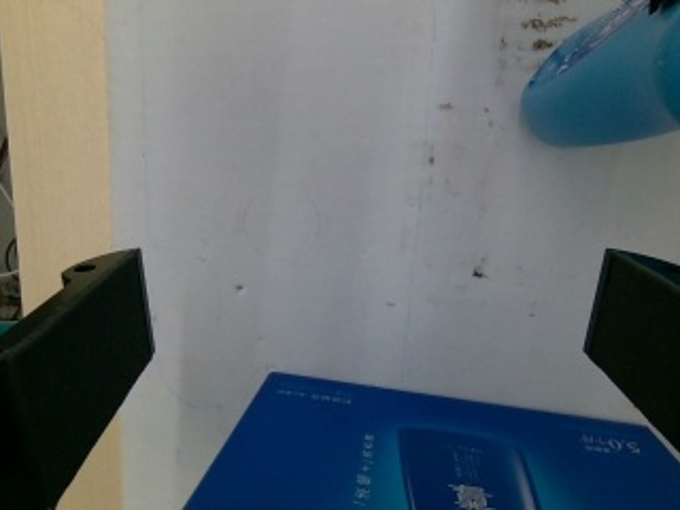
Check which of the point at column 222, row 377 and the point at column 593, row 207 is farther from the camera. Answer: The point at column 222, row 377 lies farther out.
Estimate how far the point at column 674, row 62 lies from the point at column 222, row 377 in the physical scene. Answer: About 29.9 centimetres, straight-line.
Which of the two, the point at column 24, row 217 or the point at column 228, row 139, is further from the camera? Answer: The point at column 24, row 217 is more distant.
